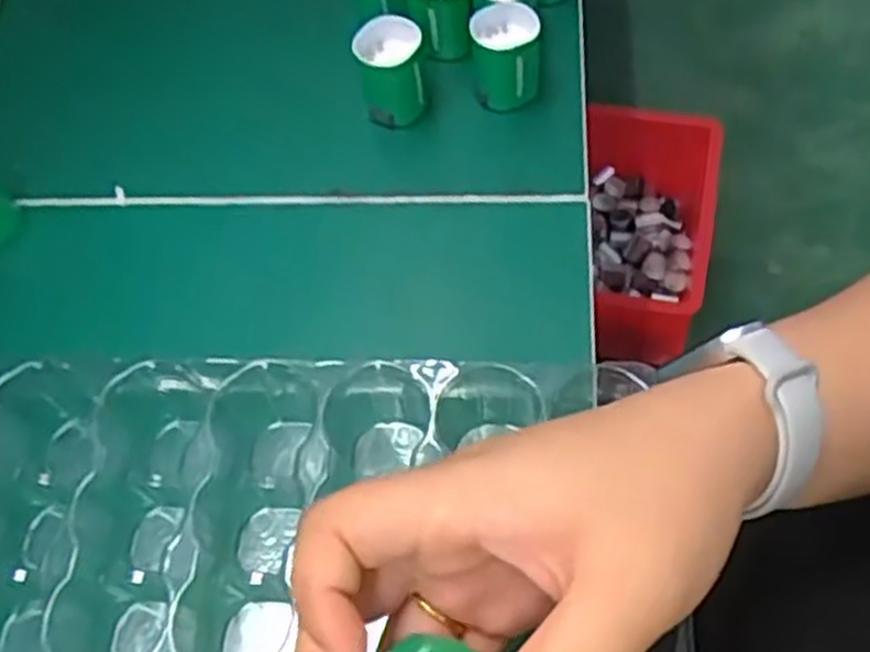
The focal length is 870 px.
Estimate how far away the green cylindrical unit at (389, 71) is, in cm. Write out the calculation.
Edges: (383, 14), (392, 129)
True size ≈ 5.2 cm
Size in the image = √((392 − 383)² + (129 − 14)²) = 115 px
Distance = focal length × true size ÷ size in the image = 870 × 5.2 ÷ 115 = 39.3 cm
